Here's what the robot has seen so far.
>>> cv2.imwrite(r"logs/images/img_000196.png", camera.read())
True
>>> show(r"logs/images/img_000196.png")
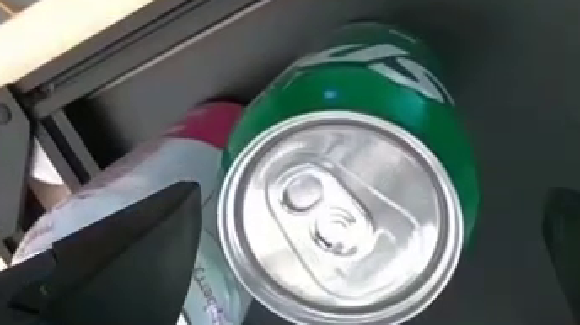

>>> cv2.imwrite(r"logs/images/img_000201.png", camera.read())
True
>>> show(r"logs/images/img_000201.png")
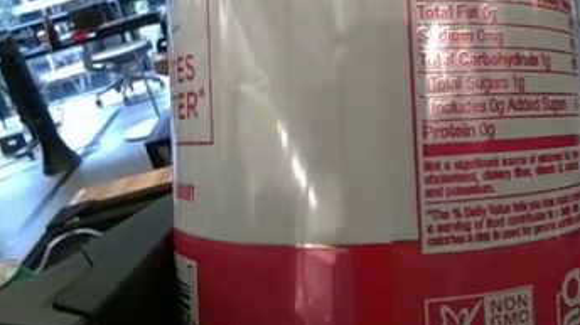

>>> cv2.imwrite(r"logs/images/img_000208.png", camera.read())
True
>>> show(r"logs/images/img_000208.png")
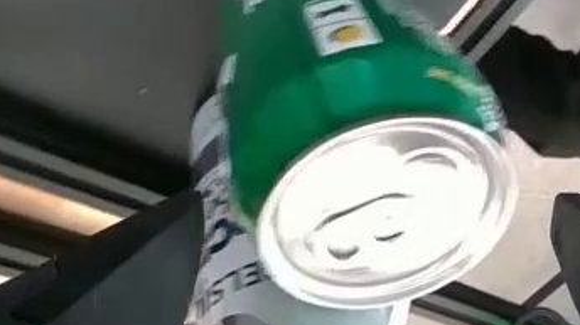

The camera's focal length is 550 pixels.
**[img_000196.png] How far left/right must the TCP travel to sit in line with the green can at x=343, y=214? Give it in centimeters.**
Left by 0.7 cm.

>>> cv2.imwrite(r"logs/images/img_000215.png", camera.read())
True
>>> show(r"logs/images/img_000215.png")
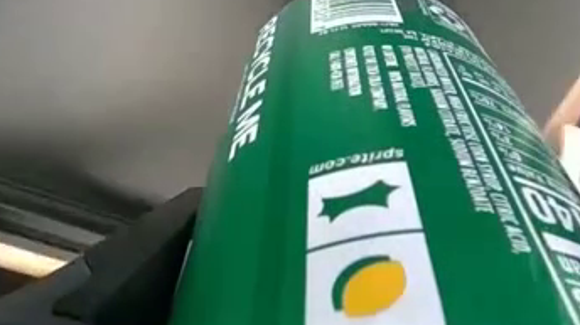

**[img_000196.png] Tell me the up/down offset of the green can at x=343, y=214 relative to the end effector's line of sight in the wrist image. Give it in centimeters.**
Down by 0.5 cm.

